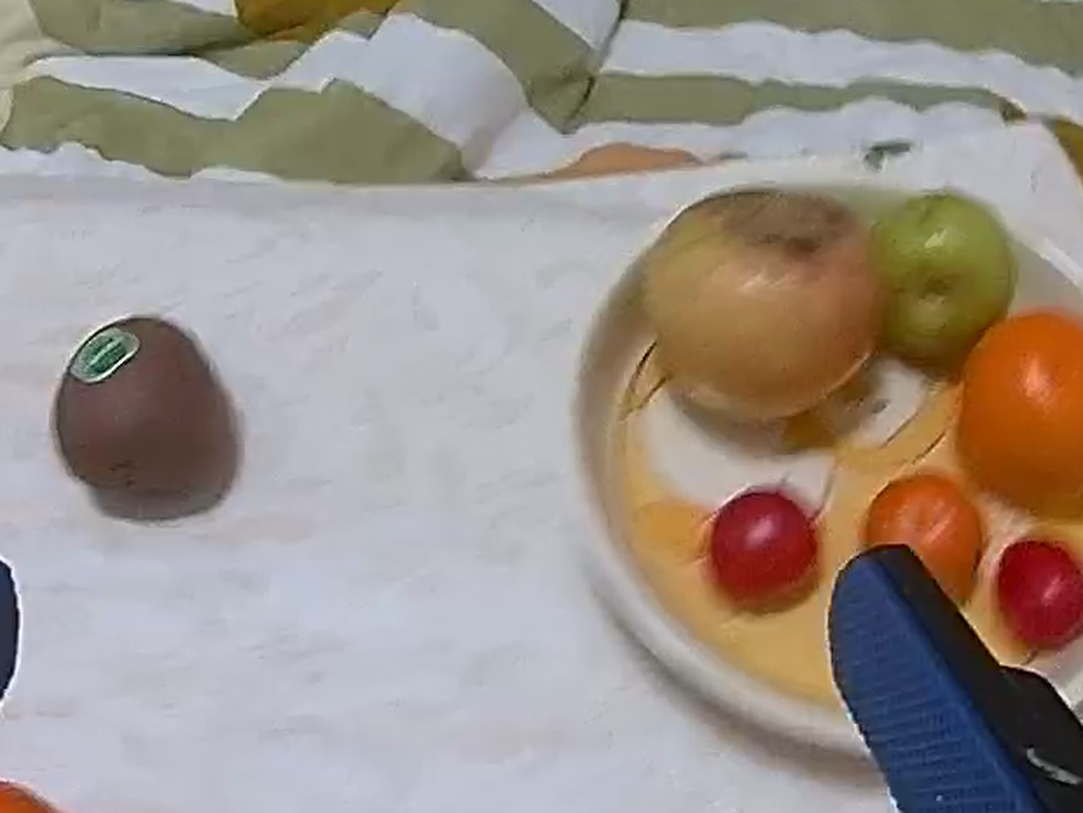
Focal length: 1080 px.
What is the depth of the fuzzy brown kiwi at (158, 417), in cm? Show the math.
Physical size ≈ 5.6 cm
Edge pixels: (59, 453), (228, 392)
Size in the image = √((228 − 59)² + (453 − 392)²) = 180 px
Depth = focal length × physical size ÷ size in the image = 1080 × 5.6 ÷ 180 = 33.6 cm
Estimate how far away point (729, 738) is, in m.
0.27
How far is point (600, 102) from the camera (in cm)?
72.3
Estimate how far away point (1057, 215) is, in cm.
36.3
